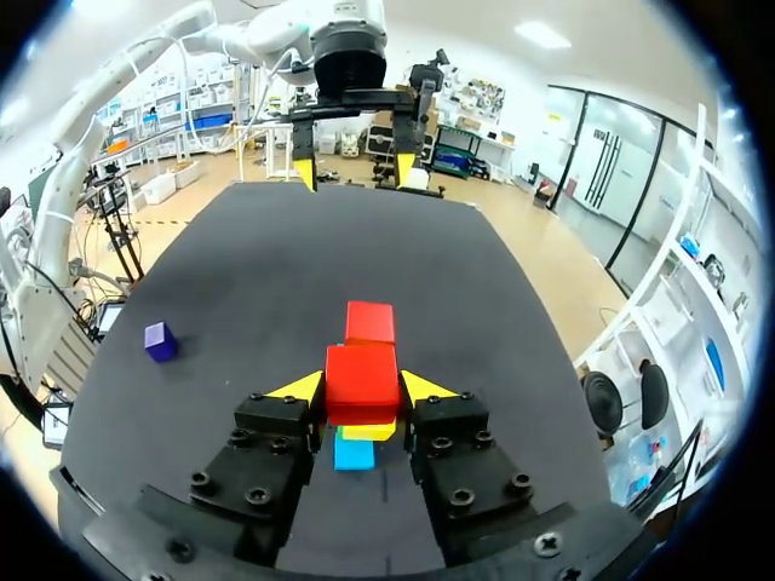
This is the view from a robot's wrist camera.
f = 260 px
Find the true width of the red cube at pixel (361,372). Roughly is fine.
Around 3 centimeters
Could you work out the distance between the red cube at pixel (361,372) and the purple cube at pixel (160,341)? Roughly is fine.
Around 24 centimeters
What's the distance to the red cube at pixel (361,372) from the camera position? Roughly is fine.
Around 10 centimeters
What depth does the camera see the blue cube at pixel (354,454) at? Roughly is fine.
Around 16 centimeters
